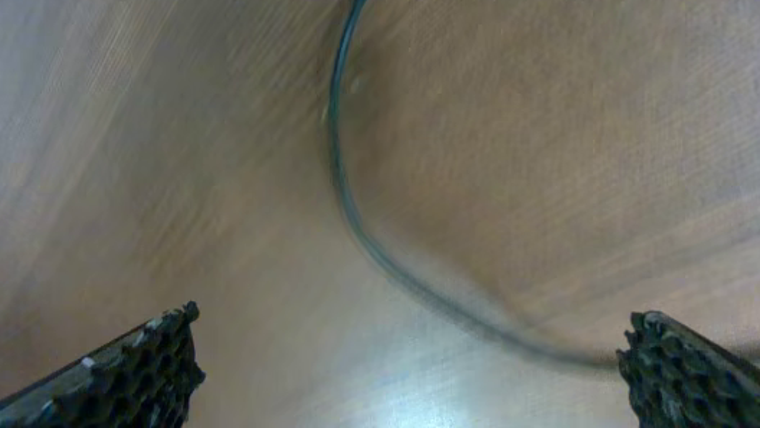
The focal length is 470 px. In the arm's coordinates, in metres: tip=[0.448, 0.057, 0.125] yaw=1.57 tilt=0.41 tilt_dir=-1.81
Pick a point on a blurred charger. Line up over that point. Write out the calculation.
Blurred charger: at (344, 183)
Going straight down, the gripper lands at: (526, 151)
Error right in the image: about -0.098 m
Error up in the image: about -0.031 m
Image right, in the arm's axes = (cos(yaw), sin(yaw)) = (cos(1.57), sin(1.57)) = (0.001, 1.000)
Image up, in the arm's axes = (-sin(yaw), cos(yaw)) = (-1.000, 0.001)
Move = error right * image right + error up * image up = -0.098 * (0.001, 1.000) + (-0.031) * (-1.000, 0.001) = (0.031, -0.098) m
Goal = tip + move = (0.448, 0.057) + (0.031, -0.098) = (0.479, -0.041) m
Distance to move = sqrt(0.031^2 + (-0.098)^2) = 0.103 m
Already lined up (within 0.02 m)? 0.103 >= 0.02, so no
